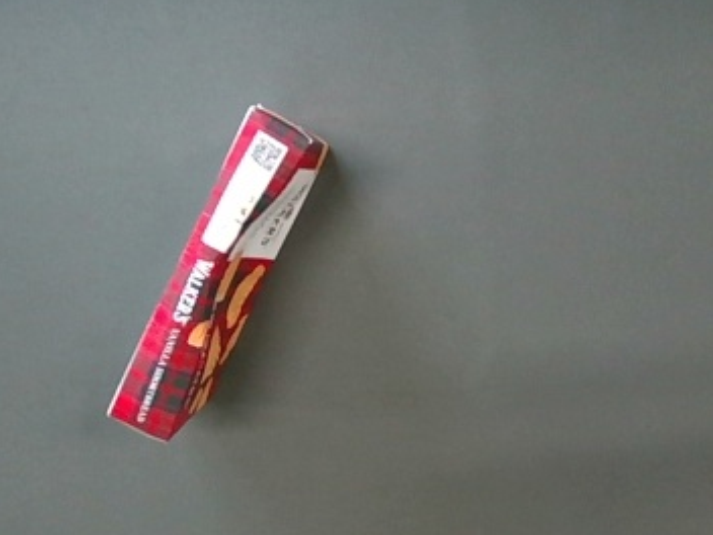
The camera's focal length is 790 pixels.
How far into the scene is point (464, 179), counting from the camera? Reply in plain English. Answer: From the lens, point (464, 179) is about 551 millimeters away.
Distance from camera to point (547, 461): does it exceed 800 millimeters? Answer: nope
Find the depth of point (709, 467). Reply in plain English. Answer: The distance from the camera to point (709, 467) is 553 millimeters.
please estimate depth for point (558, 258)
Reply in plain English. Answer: In camera coordinates, point (558, 258) has a depth of 551 millimeters.
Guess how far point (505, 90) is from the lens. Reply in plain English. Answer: The distance between the lens and point (505, 90) is 545 millimeters.
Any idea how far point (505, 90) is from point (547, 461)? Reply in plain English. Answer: Straight-line distance, point (505, 90) to point (547, 461): 268 millimeters.
